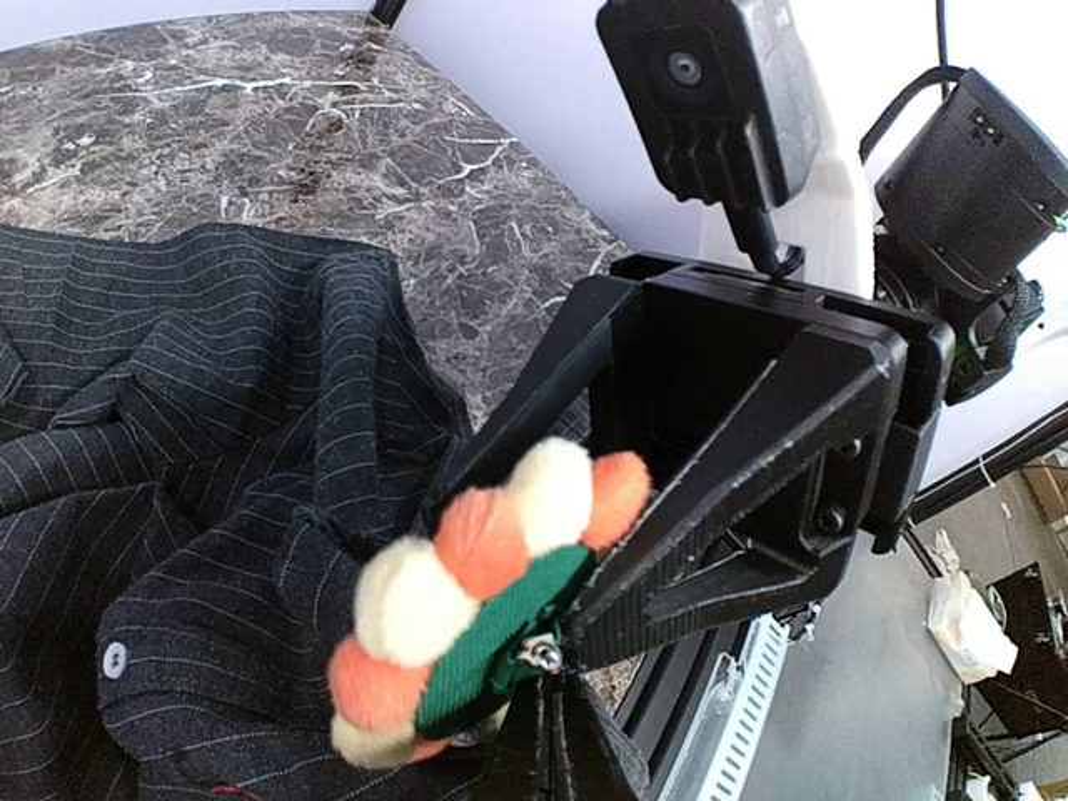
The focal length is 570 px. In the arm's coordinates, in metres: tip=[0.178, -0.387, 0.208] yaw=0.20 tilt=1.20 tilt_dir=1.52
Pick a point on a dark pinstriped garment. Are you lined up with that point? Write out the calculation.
Dark pinstriped garment: pixel (227, 418)
Going straight down, the gripper lands at: (310, 748)
Error right in the picture ≈ -0.075 m
Error up in the picture ≈ 0.134 m
Picture right, in the arm's axes = (cos(yaw), sin(yaw)) = (cos(0.20), sin(0.20)) = (0.980, 0.199)
Picture up, in the arm's axes = (-sin(yaw), cos(yaw)) = (-0.199, 0.980)
Move = error right * picture right + error up * picture up = -0.075 * (0.980, 0.199) + 0.134 * (-0.199, 0.980) = (-0.100, 0.116) m
New position = tip + move = (0.178, -0.387) + (-0.100, 0.116) = (0.078, -0.271) m
Length of the move = sqrt((-0.100)^2 + 0.116^2) = 0.153 m
Lined up (within 0.02 m)? 0.153 >= 0.02, so no
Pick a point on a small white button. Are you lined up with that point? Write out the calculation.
Small white button: pixel (117, 651)
Going straight down, the gripper lands at: (310, 748)
Error right in the picture ≈ -0.082 m
Error up in the picture ≈ 0.006 m
Picture right, in the arm's axes = (cos(yaw), sin(yaw)) = (cos(0.20), sin(0.20)) = (0.980, 0.199)
Picture up, in the arm's axes = (-sin(yaw), cos(yaw)) = (-0.199, 0.980)
Move = error right * picture right + error up * picture up = -0.082 * (0.980, 0.199) + 0.006 * (-0.199, 0.980) = (-0.082, -0.010) m
New position = tip + move = (0.178, -0.387) + (-0.082, -0.010) = (0.096, -0.397) m
Length of the move = sqrt((-0.082)^2 + (-0.010)^2) = 0.083 m
Lined up (within 0.02 m)? 0.083 >= 0.02, so no
